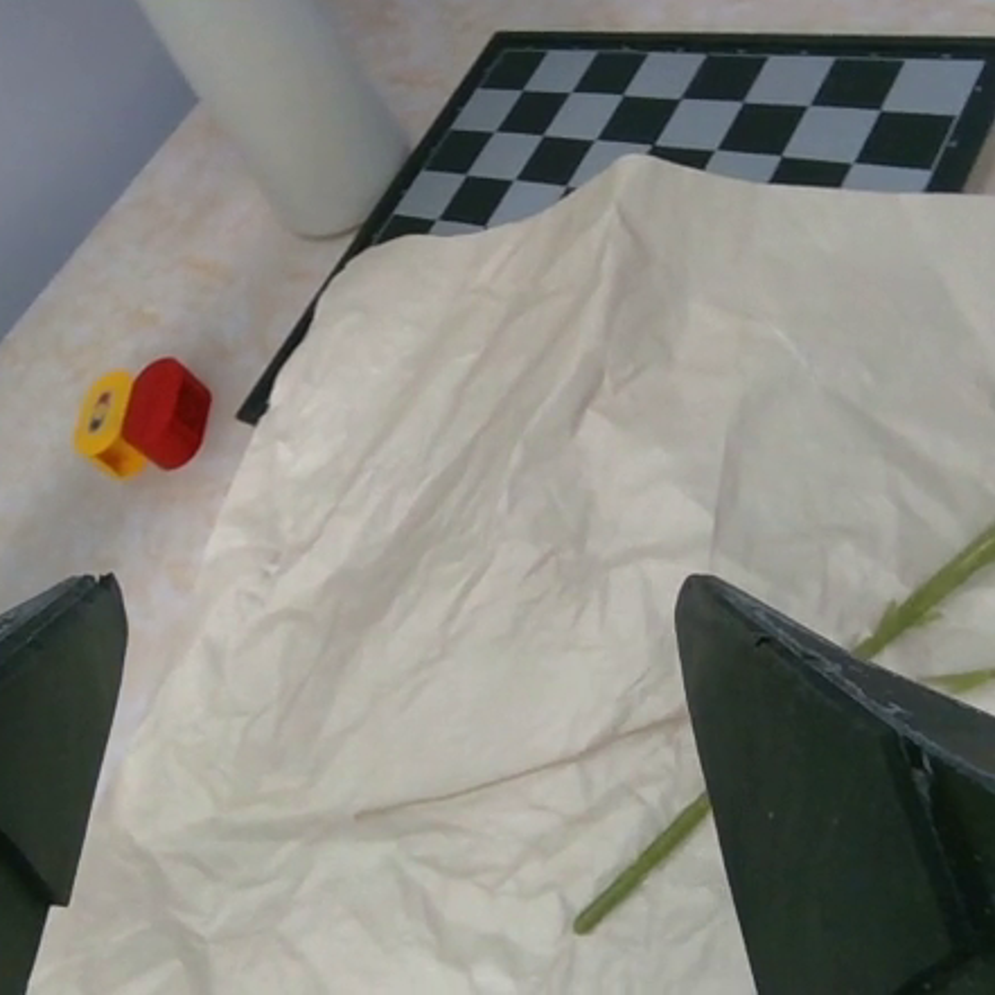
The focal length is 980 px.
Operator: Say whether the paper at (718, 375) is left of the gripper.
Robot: nope
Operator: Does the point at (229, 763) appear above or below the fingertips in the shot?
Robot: below
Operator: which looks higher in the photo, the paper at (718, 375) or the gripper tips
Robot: the paper at (718, 375)
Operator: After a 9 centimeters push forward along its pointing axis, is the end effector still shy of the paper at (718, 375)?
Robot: yep
